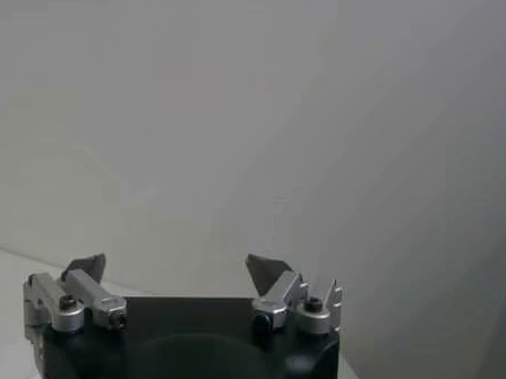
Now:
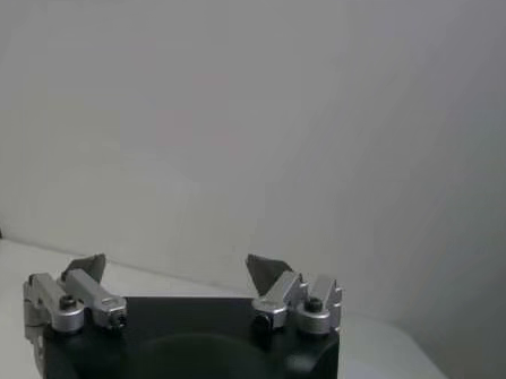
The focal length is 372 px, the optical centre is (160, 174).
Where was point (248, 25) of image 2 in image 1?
[205, 30]
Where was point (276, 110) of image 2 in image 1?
[228, 116]
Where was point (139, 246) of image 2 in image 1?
[82, 246]
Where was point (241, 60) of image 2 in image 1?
[197, 64]
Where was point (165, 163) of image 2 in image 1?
[114, 162]
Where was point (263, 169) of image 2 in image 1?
[211, 174]
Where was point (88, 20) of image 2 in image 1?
[45, 10]
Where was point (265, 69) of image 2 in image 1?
[219, 75]
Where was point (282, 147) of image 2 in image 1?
[231, 154]
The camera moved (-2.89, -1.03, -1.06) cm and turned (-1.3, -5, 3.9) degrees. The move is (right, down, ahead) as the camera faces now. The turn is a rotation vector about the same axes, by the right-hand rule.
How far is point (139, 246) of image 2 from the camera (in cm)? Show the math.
Same point in image 1: (82, 246)
Lens distortion: small
Without the rotation = (82, 246) rotated by (1.3, 5, -3.9) degrees = (120, 240)
Shift in x = 120 - 139 = -19 px
Pixels from centre = 120 - 160 = -40 px
Depth = (focal length * move right - pixels from centre * move ahead) / shift = (372 * (-2.89) - (-40) * (-1.06)) / (-19) = (-1075.08 - 42.4) / (-19) = -1117.48 / (-19) = 58.8 cm
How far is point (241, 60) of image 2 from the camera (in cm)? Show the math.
Same point in image 1: (197, 64)
Lens distortion: small
Without the rotation = (197, 64) rotated by (1.3, 5, -3.9) degrees = (222, 50)
Shift in x = 222 - 241 = -19 px
Pixels from centre = 222 - 160 = 62 px
Depth = (focal length * move right - pixels from centre * move ahead) / shift = (372 * (-2.89) - 62 * (-1.06)) / (-19) = (-1075.08 - (-65.72)) / (-19) = -1009.36 / (-19) = 53.1 cm
